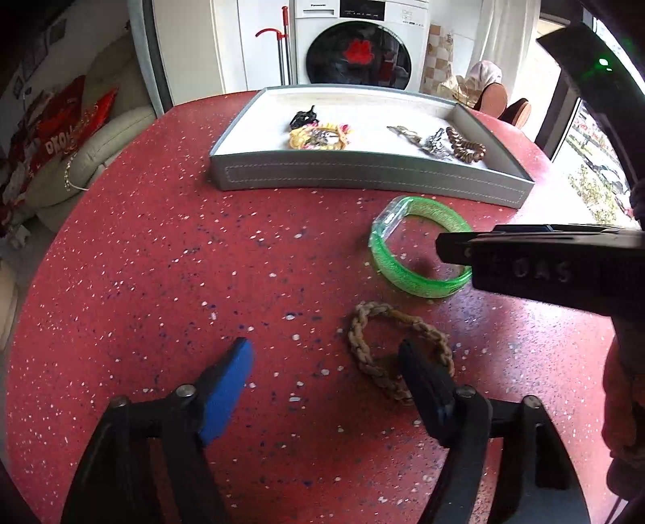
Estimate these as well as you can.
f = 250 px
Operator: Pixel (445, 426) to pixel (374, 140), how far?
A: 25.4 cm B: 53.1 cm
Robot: A
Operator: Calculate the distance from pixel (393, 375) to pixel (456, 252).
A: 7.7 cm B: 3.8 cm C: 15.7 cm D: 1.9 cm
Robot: A
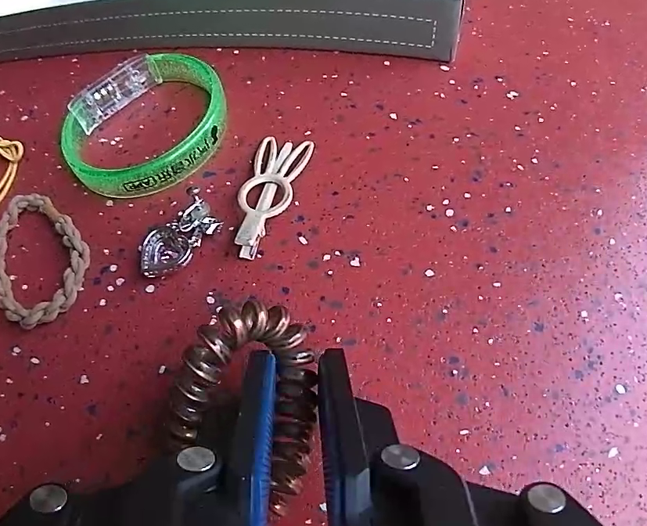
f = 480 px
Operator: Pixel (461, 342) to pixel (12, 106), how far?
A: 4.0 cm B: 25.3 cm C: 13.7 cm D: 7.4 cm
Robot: B
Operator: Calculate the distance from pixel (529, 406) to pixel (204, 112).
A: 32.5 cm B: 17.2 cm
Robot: B
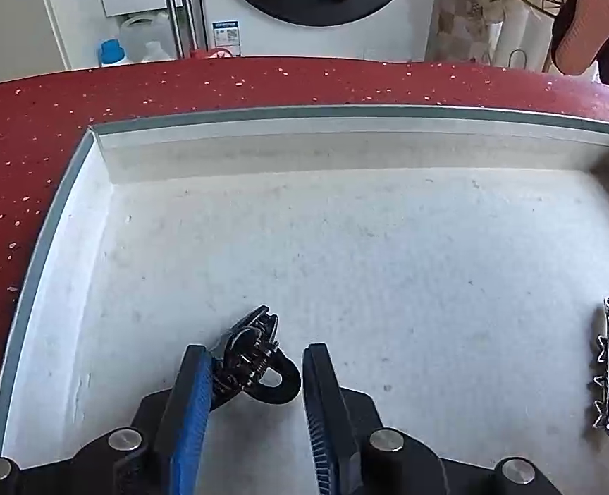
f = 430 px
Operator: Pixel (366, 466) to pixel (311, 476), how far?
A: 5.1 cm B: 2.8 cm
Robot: A
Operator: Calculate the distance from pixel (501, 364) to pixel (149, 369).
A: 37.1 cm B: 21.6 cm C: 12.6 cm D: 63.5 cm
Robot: C
